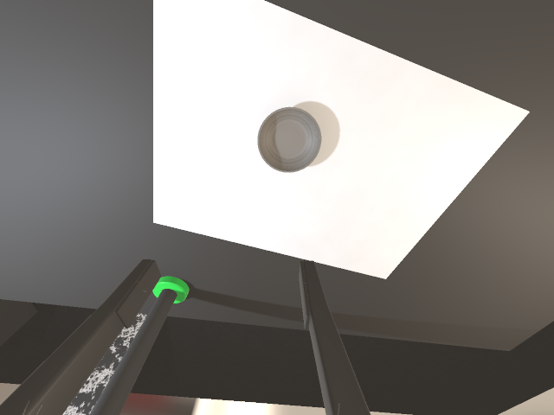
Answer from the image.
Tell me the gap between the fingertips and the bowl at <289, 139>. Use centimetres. 29.1 centimetres
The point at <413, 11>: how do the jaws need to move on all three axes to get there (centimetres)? 20.9 centimetres right; 17.8 centimetres up; 28.9 centimetres forward
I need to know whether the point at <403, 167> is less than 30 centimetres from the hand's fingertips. no
